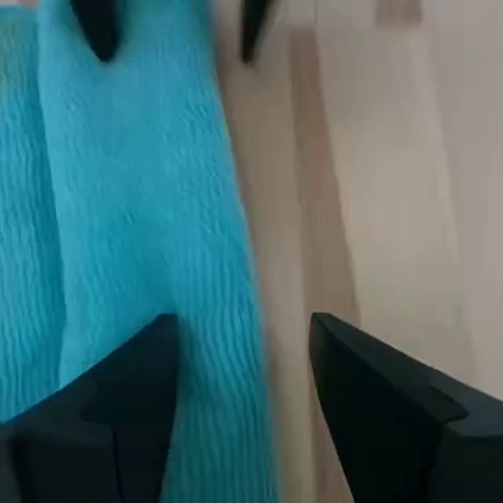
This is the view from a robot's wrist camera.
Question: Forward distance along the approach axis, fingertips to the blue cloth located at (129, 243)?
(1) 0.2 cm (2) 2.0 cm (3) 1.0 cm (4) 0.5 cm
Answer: 2

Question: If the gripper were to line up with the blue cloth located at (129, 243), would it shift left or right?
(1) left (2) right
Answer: 1

